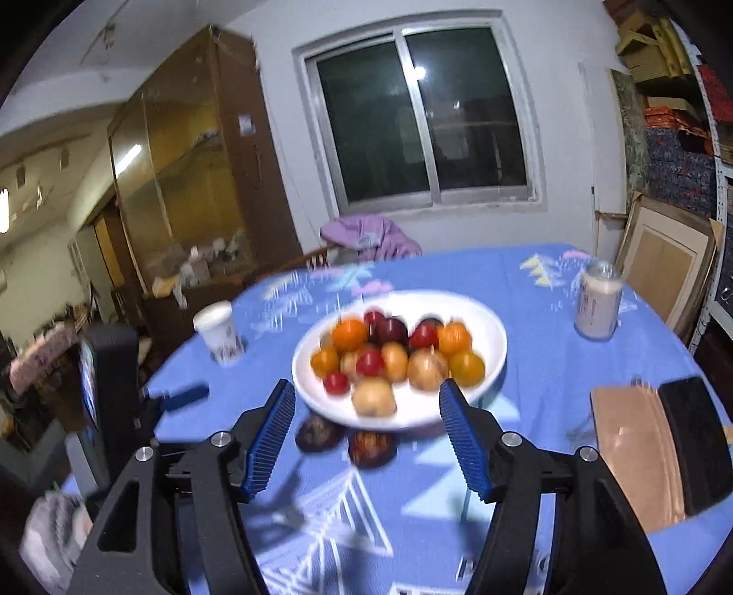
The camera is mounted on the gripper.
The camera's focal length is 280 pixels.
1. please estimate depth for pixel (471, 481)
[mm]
73 mm
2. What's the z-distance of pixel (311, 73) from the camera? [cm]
117.8 cm
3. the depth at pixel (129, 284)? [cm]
138.8 cm
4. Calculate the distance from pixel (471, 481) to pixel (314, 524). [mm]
181 mm
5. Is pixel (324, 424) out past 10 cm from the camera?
Yes
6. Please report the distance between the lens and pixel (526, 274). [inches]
18.7 in
